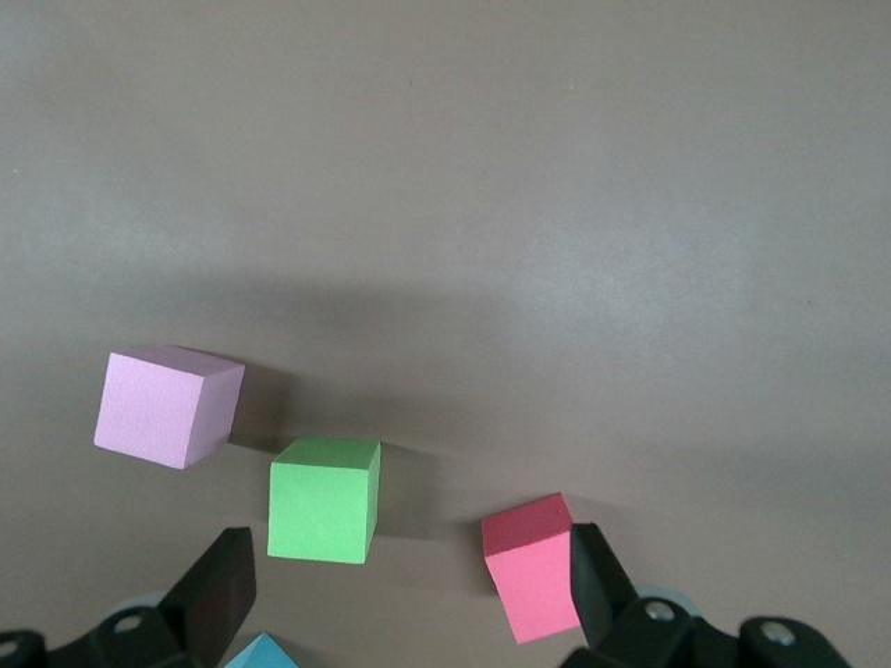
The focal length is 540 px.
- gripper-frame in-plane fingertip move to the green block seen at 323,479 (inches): left 3, down 2
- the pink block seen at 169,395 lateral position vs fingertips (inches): left 6
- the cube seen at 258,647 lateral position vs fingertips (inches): left 5
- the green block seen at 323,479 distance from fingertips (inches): 7
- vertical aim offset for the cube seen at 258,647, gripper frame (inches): down 7
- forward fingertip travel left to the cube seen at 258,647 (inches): 8
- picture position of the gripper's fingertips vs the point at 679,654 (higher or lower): higher
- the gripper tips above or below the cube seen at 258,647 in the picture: above
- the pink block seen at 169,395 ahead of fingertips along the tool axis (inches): 6
